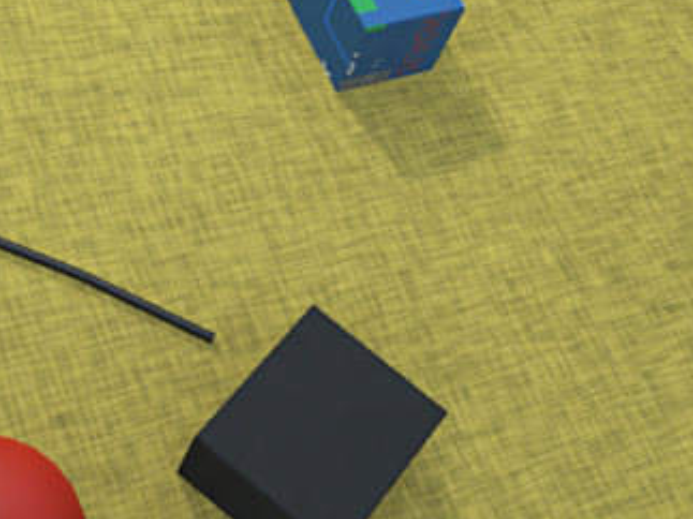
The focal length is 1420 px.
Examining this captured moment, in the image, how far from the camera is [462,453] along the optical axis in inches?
19.99

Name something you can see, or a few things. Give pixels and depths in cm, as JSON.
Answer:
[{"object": "box", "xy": [310, 445], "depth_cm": 45.6}]

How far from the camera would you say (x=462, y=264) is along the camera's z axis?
0.55 m

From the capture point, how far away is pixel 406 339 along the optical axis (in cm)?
52.4

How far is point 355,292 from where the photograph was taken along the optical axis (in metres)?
0.53

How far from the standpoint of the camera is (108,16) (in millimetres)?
557

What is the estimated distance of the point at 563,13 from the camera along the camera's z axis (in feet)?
2.05

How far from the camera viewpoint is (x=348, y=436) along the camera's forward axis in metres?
0.46
